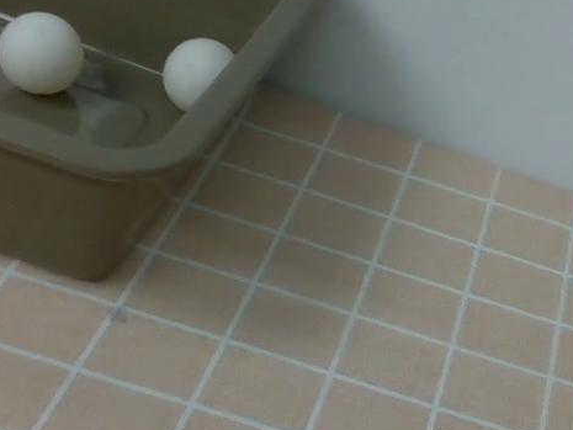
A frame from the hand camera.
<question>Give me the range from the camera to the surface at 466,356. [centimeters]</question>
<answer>Roughly 50.5 cm</answer>
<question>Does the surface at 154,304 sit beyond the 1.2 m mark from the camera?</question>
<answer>Nope</answer>
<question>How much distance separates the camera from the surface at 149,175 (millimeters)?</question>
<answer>Roughly 424 mm</answer>
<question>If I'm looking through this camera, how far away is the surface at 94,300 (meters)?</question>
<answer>Roughly 0.495 m</answer>
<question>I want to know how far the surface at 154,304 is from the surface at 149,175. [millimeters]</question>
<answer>Roughly 92 mm</answer>
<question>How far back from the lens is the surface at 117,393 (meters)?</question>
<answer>Roughly 0.456 m</answer>
